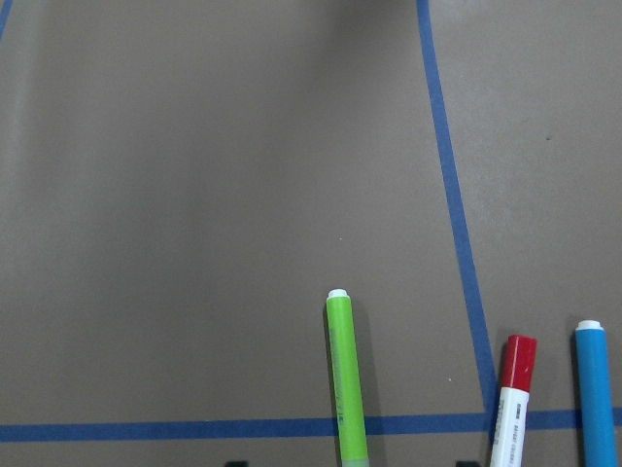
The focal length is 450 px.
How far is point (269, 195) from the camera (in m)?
0.332
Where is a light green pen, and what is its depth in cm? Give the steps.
Location: (348, 401)
Edge pixels: (333, 379), (358, 377)
Size in the image = √((358 − 333)² + (379 − 377)²) = 25 px
True size ≈ 1.5 cm
Depth = focal length × true size ÷ size in the image = 450 × 1.5 ÷ 25 = 27.0 cm
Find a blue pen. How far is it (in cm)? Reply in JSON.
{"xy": [597, 411], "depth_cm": 24.7}
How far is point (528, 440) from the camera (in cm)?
25.5
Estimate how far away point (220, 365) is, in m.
0.289
